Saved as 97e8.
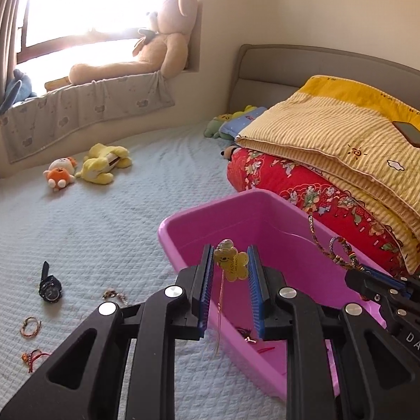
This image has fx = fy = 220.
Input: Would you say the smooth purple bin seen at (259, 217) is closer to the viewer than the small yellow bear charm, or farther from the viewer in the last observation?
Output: farther
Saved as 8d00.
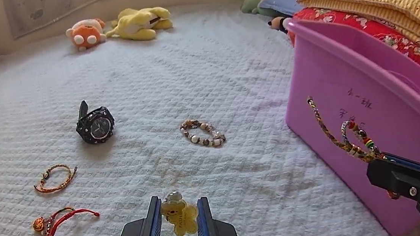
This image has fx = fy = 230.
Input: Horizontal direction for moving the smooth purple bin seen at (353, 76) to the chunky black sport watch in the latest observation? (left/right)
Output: left
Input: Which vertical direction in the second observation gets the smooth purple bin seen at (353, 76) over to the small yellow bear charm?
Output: down
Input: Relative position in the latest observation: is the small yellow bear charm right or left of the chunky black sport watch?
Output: right
